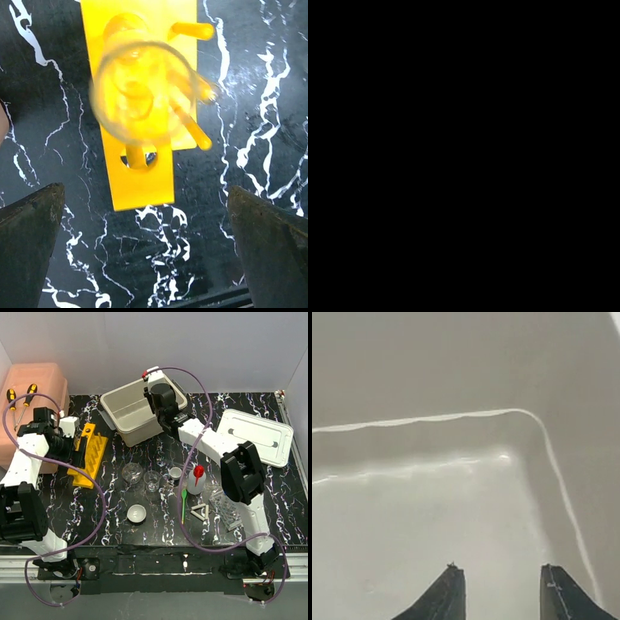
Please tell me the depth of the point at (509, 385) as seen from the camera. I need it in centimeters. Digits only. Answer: 32.7
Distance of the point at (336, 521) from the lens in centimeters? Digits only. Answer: 33.7
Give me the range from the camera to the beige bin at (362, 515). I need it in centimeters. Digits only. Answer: 34.2
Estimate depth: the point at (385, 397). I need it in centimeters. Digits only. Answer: 31.2
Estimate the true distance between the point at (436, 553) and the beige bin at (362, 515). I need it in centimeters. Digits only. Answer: 5.4
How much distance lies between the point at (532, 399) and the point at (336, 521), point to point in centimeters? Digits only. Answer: 14.8
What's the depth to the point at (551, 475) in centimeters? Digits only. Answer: 34.1
